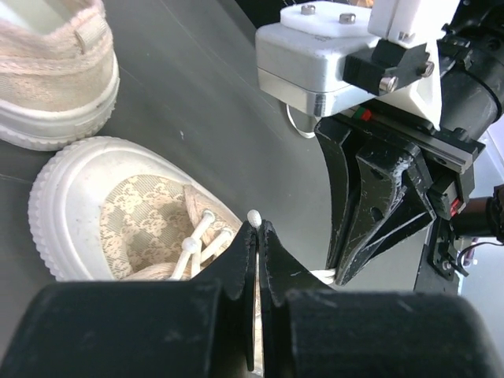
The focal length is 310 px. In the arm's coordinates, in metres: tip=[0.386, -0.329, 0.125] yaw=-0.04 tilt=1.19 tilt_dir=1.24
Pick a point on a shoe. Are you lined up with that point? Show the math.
Shoe: at (116, 213)
Where the gripper would land if lowered vertically: (212, 235)
Gap right in the picture ≈ -0.054 m
Gap up in the picture ≈ 0.010 m
Picture right, in the arm's axes = (cos(yaw), sin(yaw)) = (cos(-0.04), sin(-0.04)) = (0.999, -0.040)
Picture up, in the arm's axes = (-sin(yaw), cos(yaw)) = (0.040, 0.999)
Move = gap right * picture right + gap up * picture up = -0.054 * (0.999, -0.040) + 0.010 * (0.040, 0.999) = (-0.054, 0.012) m
Target = tip + move = (0.386, -0.329) + (-0.054, 0.012) = (0.332, -0.317) m
Distance to move = sqrt((-0.054)^2 + 0.012^2) = 0.055 m
Lined up (within 0.02 m)? 0.055 >= 0.02, so no
